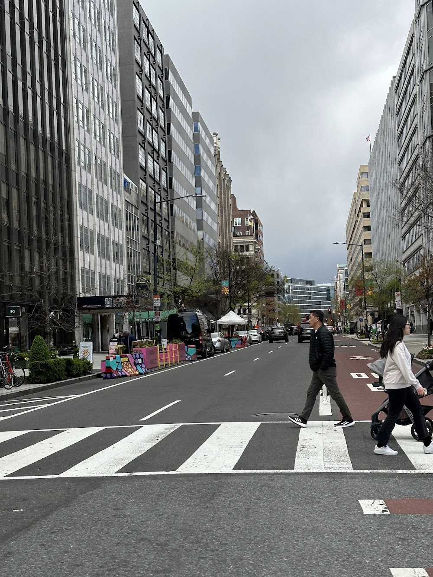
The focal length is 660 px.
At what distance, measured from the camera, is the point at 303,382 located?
19.2 m

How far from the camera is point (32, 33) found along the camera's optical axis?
147 ft

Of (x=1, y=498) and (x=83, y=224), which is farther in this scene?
(x=83, y=224)

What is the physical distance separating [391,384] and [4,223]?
34.4 metres

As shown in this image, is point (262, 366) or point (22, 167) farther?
point (22, 167)

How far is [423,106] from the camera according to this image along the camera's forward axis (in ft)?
191

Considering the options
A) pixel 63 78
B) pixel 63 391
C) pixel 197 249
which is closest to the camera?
pixel 63 391

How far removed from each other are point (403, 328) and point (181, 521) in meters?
3.82

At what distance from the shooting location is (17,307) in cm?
2411

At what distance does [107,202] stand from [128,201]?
6.81 metres

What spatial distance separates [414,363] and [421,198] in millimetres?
6387

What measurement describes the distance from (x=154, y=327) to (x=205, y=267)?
123ft

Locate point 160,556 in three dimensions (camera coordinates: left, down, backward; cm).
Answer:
(40, 190, -469)

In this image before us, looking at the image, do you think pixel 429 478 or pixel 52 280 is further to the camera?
pixel 52 280

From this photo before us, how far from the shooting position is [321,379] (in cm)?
1034

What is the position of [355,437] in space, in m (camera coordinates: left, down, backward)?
(-2.00, 2.15, -9.51)

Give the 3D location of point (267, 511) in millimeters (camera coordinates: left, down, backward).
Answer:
(-450, 1958, -5789)

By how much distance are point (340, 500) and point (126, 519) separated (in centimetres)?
196

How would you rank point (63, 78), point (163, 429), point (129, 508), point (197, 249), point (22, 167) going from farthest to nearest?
1. point (197, 249)
2. point (63, 78)
3. point (22, 167)
4. point (163, 429)
5. point (129, 508)

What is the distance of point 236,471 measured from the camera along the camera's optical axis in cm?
746

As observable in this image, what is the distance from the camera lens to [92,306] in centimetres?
4769

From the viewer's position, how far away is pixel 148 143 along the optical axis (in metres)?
74.3

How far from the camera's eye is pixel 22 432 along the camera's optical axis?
11453mm
